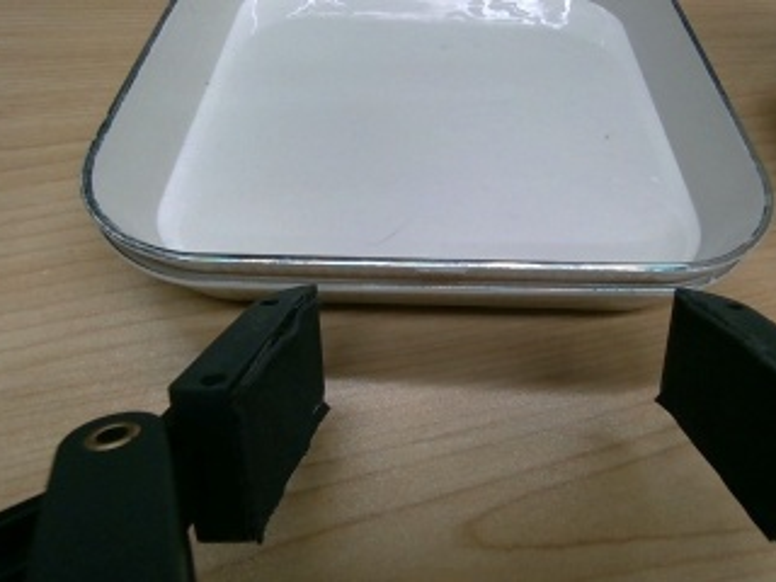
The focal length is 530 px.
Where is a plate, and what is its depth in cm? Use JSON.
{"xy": [466, 151], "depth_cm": 15.1}
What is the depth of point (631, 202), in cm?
14.3
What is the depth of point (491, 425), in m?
0.111
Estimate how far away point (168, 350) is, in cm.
11.5
